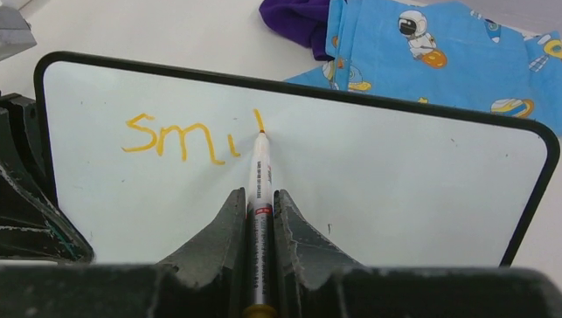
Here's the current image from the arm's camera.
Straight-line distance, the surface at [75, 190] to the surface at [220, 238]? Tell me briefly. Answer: About 19.8 cm, straight-line.
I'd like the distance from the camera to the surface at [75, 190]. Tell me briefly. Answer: Maybe 24.9 cm.
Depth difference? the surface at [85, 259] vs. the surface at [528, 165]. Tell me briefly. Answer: By about 5.4 cm.
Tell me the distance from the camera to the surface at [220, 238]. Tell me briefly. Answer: Looks like 9.4 cm.
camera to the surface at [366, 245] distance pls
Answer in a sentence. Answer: The depth is 24.3 cm.
